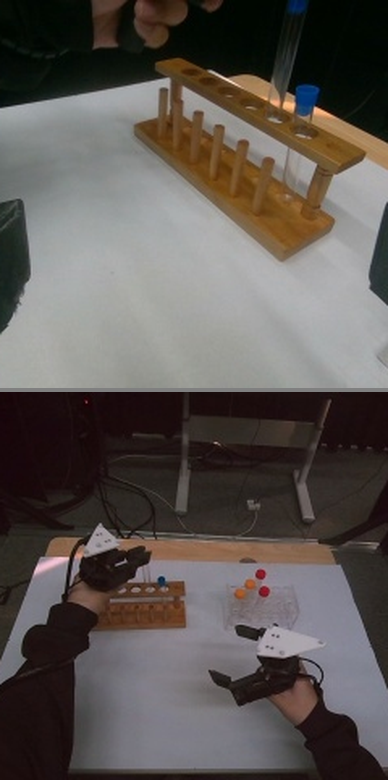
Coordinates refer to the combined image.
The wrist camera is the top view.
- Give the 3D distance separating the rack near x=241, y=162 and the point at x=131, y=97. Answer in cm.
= 27.5
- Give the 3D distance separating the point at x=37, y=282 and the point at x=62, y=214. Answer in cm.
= 7.6
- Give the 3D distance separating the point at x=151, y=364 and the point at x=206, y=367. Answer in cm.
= 3.5
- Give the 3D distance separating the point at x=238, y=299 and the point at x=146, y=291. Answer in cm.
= 6.8
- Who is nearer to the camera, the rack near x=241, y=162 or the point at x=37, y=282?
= point at x=37, y=282
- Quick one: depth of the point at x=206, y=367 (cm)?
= 22.1
